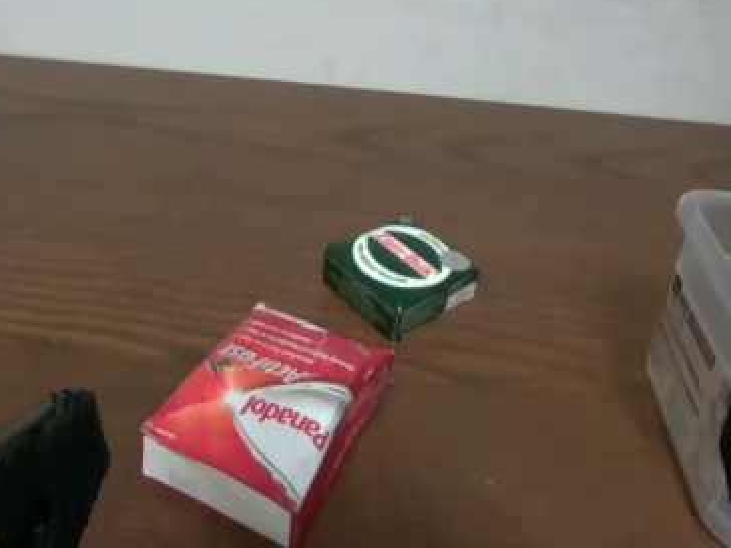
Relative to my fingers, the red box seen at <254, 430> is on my left.
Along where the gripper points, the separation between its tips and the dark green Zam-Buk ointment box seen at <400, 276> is 0.221 m.
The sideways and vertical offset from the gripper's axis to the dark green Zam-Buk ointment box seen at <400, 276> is 0.001 m to the right and 0.122 m down.
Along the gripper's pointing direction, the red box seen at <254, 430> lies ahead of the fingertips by 0.110 m.
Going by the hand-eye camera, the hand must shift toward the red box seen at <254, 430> down.
